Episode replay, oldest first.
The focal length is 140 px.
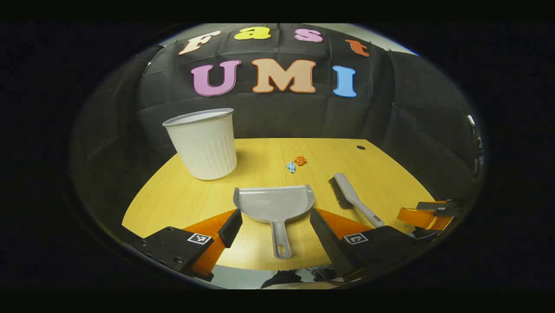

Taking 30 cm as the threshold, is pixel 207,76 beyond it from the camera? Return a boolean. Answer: True
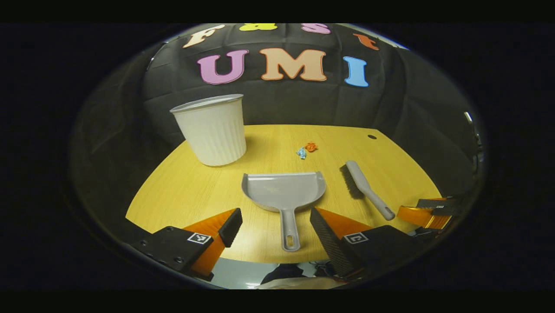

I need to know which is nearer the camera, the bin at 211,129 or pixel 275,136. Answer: The bin at 211,129
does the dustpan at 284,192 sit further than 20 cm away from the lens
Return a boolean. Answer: True
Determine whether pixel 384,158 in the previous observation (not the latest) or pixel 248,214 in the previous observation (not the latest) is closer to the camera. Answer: Pixel 248,214 in the previous observation (not the latest)
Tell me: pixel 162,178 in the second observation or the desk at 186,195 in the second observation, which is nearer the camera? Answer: The desk at 186,195 in the second observation
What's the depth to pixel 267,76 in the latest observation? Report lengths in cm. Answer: 59.1 cm
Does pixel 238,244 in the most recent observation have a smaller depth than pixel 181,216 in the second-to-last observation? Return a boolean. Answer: True
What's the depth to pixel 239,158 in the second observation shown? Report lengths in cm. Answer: 49.2 cm
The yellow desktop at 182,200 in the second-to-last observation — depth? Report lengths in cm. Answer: 34.2 cm
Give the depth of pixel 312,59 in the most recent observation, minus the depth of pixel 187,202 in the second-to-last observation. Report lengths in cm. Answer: 18.5 cm
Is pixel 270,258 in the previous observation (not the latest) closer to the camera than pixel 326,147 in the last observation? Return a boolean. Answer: True
